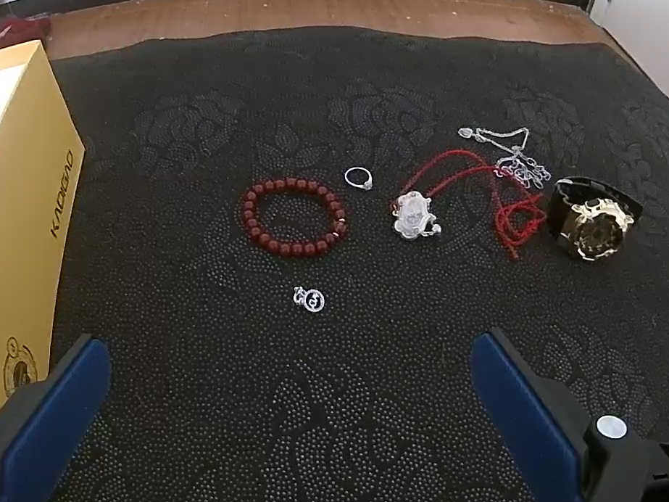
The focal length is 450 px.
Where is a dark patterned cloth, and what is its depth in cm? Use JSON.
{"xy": [285, 483], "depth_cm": 19.5}
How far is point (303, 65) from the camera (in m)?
0.402
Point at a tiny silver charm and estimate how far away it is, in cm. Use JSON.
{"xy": [310, 300], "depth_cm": 25.6}
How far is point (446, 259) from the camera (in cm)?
27.5
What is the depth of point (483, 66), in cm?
40.8
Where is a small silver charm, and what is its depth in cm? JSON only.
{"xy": [414, 221], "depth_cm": 28.1}
